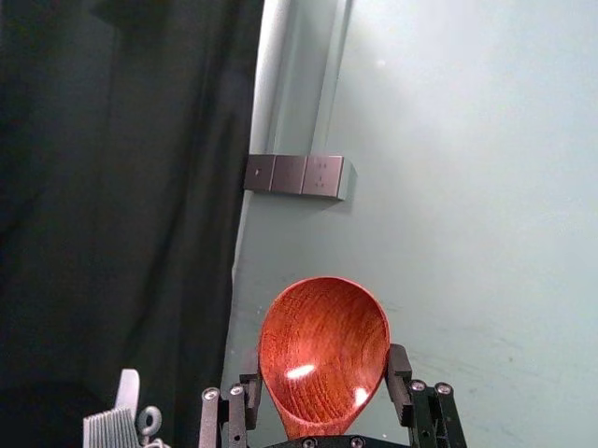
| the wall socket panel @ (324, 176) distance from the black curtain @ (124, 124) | 42.2 cm. |
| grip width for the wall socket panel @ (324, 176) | 8.6 cm. |
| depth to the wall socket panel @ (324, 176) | 76.7 cm. |
